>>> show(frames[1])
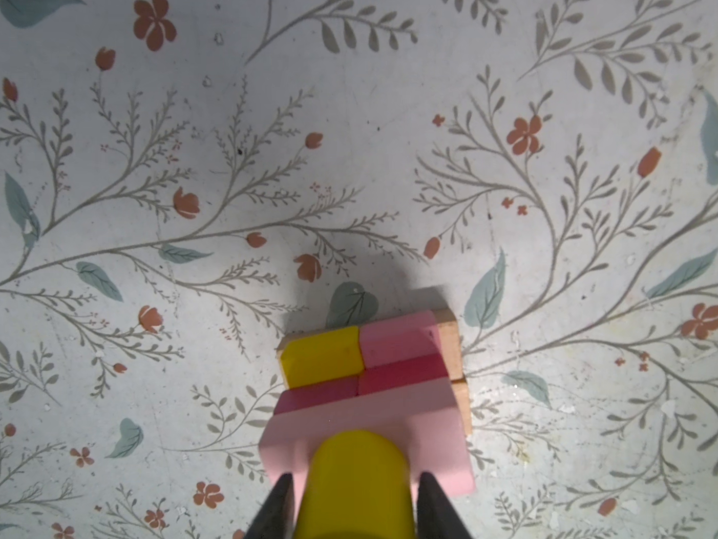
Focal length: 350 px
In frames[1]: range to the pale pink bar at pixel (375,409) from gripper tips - 2cm
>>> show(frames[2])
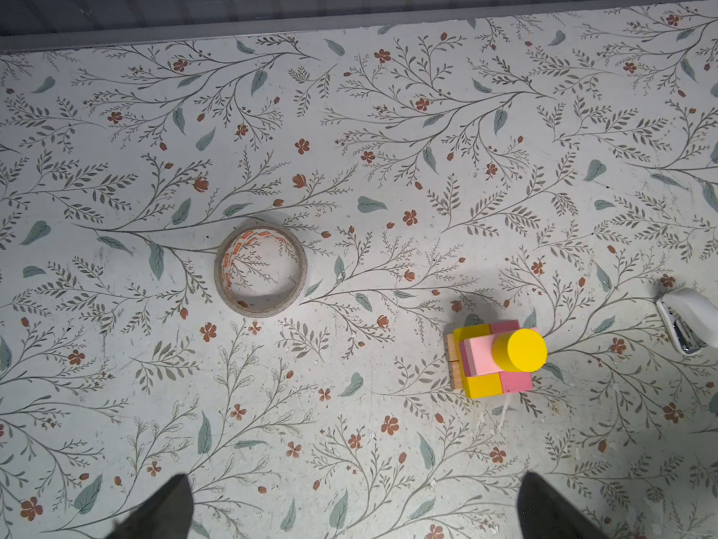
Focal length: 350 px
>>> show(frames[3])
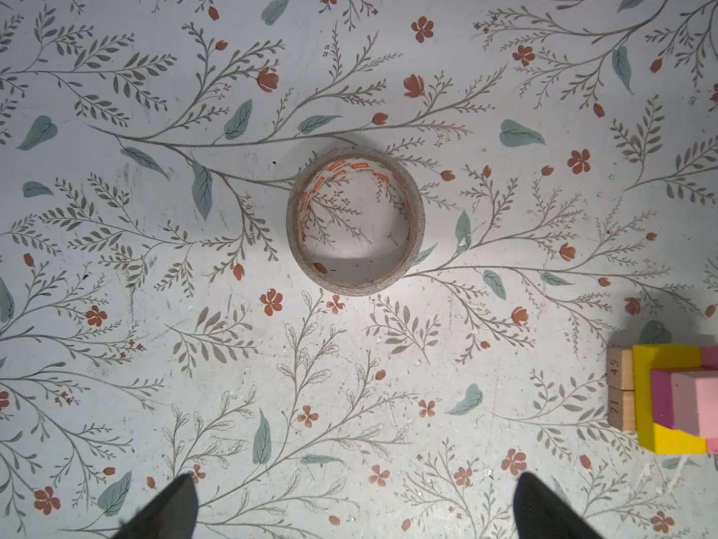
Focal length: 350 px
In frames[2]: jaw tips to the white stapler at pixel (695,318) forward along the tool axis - 22cm
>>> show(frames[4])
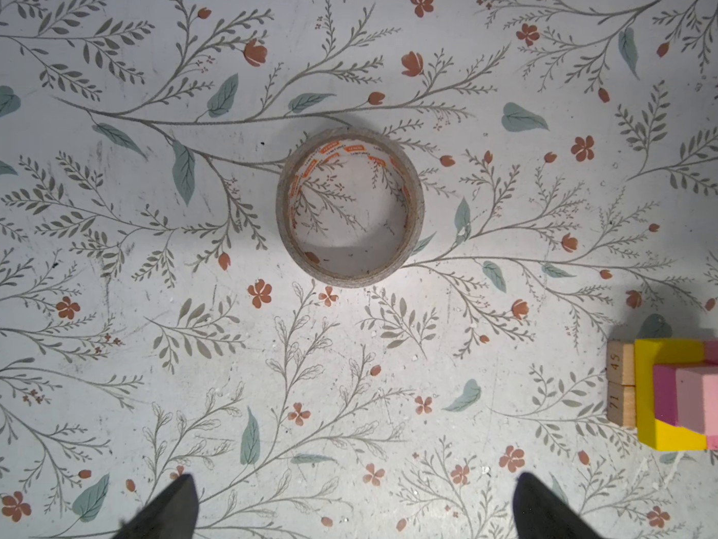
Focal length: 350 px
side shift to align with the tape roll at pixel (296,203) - 4cm left
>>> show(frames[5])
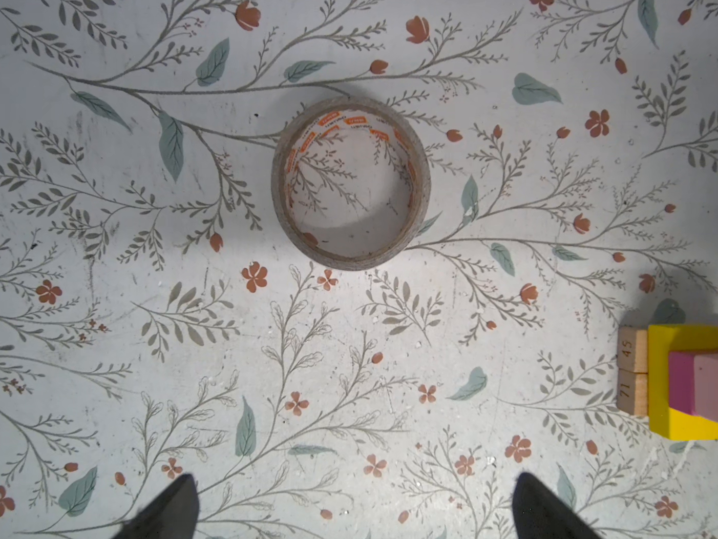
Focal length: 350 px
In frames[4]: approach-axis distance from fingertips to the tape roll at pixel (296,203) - 17cm
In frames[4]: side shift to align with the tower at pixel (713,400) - 18cm right
